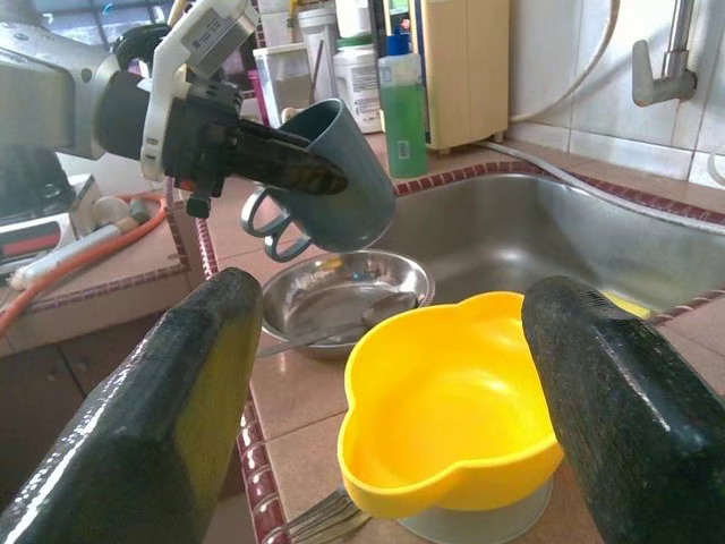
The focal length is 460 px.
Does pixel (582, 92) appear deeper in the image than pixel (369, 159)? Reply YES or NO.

YES

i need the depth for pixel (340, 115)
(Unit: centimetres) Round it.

Depth: 30 cm.

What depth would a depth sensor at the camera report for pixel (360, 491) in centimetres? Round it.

Looks like 17 cm.

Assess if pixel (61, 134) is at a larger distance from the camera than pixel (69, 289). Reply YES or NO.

NO

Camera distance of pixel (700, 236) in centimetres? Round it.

Maybe 46 cm.

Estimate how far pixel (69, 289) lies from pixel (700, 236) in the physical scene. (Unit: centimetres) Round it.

roughly 90 cm

